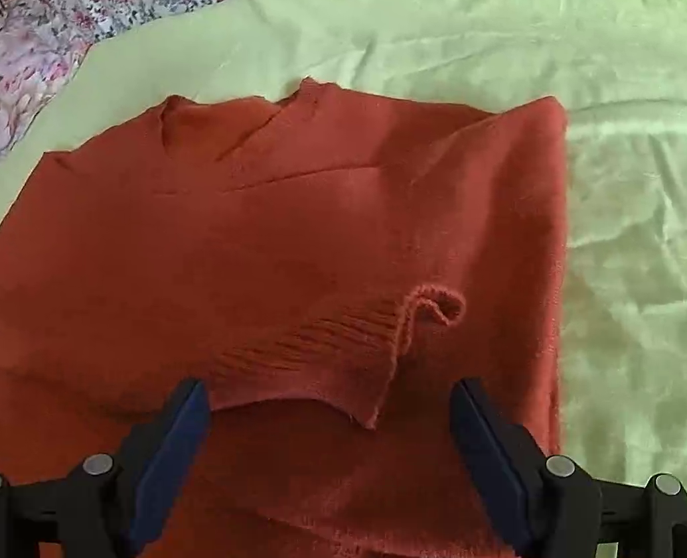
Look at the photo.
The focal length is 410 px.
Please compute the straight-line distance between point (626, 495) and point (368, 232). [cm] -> 14.6 cm
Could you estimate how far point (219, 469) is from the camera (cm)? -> 12.9 cm
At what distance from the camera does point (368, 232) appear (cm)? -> 18.4 cm
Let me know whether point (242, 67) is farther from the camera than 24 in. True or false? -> false
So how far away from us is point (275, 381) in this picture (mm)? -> 130 mm
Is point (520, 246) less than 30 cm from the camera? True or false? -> true
